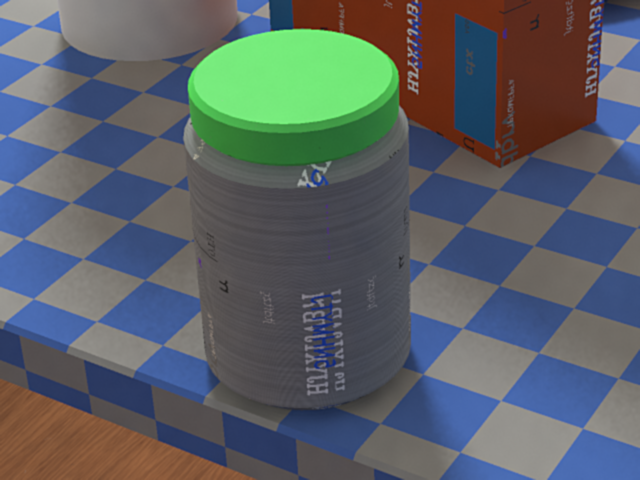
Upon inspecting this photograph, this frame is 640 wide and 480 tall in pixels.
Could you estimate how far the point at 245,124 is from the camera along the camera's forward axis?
0.495 meters

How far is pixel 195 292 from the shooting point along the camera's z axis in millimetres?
617

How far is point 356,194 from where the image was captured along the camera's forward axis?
1.663 ft

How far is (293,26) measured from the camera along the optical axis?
0.764 m

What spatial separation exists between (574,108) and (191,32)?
0.193 metres

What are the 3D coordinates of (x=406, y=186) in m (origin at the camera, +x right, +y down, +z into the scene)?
(0.028, -0.017, 0.531)

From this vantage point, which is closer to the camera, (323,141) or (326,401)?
(323,141)

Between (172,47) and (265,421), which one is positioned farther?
(172,47)

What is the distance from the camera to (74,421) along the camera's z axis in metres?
1.887

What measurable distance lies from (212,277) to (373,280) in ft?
0.175

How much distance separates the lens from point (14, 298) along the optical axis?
0.618 meters

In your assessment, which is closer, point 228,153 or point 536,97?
point 228,153

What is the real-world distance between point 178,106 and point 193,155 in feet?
0.736

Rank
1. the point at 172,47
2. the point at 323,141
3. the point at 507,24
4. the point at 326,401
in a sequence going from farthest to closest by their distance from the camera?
the point at 172,47, the point at 507,24, the point at 326,401, the point at 323,141

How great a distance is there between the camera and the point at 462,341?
58.5 cm

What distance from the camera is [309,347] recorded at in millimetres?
534

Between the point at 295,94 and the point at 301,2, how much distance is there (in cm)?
25.2

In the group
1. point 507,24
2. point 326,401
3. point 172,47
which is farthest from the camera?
point 172,47

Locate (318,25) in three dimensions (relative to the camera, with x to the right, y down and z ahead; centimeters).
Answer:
(-0.1, -9.8, 74.7)

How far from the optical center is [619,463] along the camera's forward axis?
528 mm

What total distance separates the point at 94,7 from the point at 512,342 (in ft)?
0.958

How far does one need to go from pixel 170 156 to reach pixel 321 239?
0.204 meters

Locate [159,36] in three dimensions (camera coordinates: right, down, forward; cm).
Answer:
(-7.6, -9.6, 77.0)
